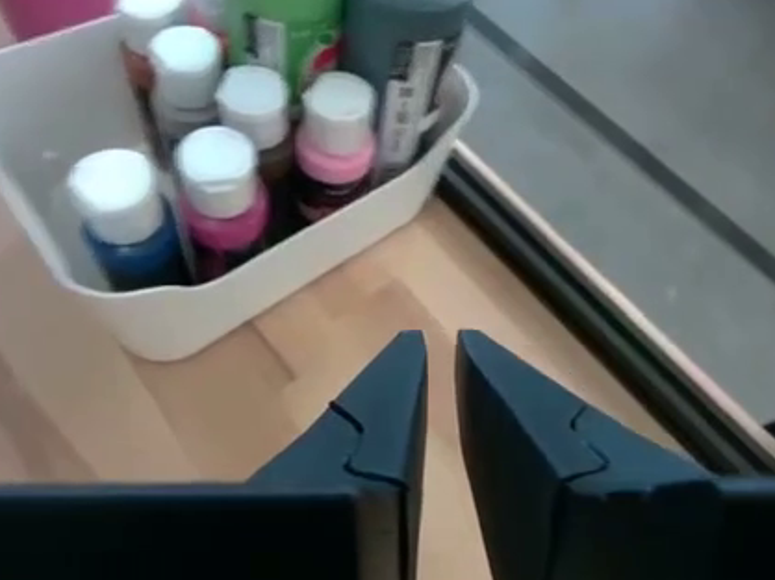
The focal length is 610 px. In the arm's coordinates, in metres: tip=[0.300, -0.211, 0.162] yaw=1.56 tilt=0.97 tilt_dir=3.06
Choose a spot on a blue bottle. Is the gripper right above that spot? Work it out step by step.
Blue bottle: at (128, 223)
Going straight down, the gripper lands at: (376, 536)
Offset right in the picture ≈ -0.093 m
Offset up in the picture ≈ 0.077 m
Picture right, in the arm's axes = (cos(yaw), sin(yaw)) = (cos(1.56), sin(1.56)) = (0.011, 1.000)
Picture up, in the arm's axes = (-sin(yaw), cos(yaw)) = (-1.000, 0.011)
Move = offset right × picture right + offset up × picture up = -0.093 × (0.011, 1.000) + 0.077 × (-1.000, 0.011) = (-0.078, -0.092) m
Target = tip + move = (0.300, -0.211) + (-0.078, -0.092) = (0.222, -0.303) m
Distance to move = √((-0.078)² + (-0.092)²) = 0.121 m
Lined up (within 0.02 m)? 0.121 ≥ 0.02, so no
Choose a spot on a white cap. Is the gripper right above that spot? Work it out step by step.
White cap: at (112, 176)
Going straight down, the gripper lands at: (376, 536)
Offset right in the picture ≈ -0.100 m
Offset up in the picture ≈ 0.090 m
Picture right, in the arm's axes = (cos(yaw), sin(yaw)) = (cos(1.56), sin(1.56)) = (0.011, 1.000)
Picture up, in the arm's axes = (-sin(yaw), cos(yaw)) = (-1.000, 0.011)
Move = offset right × picture right + offset up × picture up = -0.100 × (0.011, 1.000) + 0.090 × (-1.000, 0.011) = (-0.091, -0.099) m
Target = tip + move = (0.300, -0.211) + (-0.091, -0.099) = (0.209, -0.310) m
Distance to move = √((-0.091)² + (-0.099)²) = 0.134 m
Lined up (within 0.02 m)? 0.134 ≥ 0.02, so no
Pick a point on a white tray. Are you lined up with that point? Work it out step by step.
White tray: at (41, 104)
Going straight down, the gripper lands at: (376, 536)
Offset right in the picture ≈ -0.165 m
Offset up in the picture ≈ 0.170 m
Picture right, in the arm's axes = (cos(yaw), sin(yaw)) = (cos(1.56), sin(1.56)) = (0.011, 1.000)
Picture up, in the arm's axes = (-sin(yaw), cos(yaw)) = (-1.000, 0.011)
Move = offset right × picture right + offset up × picture up = -0.165 × (0.011, 1.000) + 0.170 × (-1.000, 0.011) = (-0.172, -0.163) m
Target = tip + move = (0.300, -0.211) + (-0.172, -0.163) = (0.128, -0.374) m
Distance to move = √((-0.172)² + (-0.163)²) = 0.237 m
Lined up (within 0.02 m)? 0.237 ≥ 0.02, so no
